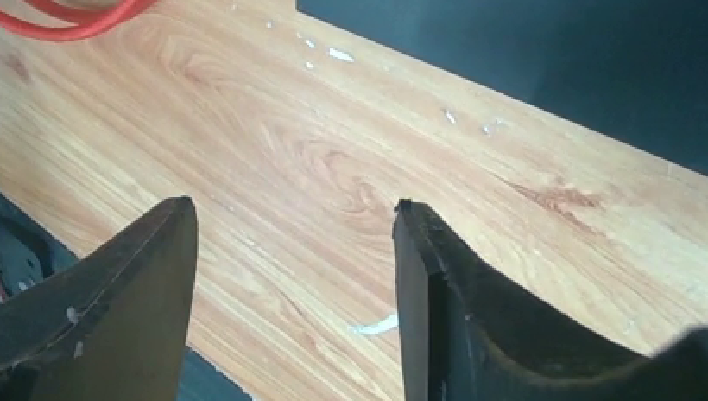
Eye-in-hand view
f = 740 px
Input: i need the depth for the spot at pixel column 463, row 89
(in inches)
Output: Around 7.7 inches.
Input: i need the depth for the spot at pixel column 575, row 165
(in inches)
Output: Around 7.5 inches.
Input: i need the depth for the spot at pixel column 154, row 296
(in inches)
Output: Around 4.3 inches.
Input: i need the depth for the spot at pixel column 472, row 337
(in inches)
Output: Around 3.1 inches.
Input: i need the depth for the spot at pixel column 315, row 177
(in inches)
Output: Around 9.9 inches.
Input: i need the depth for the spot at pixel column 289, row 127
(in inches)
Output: Around 9.7 inches.
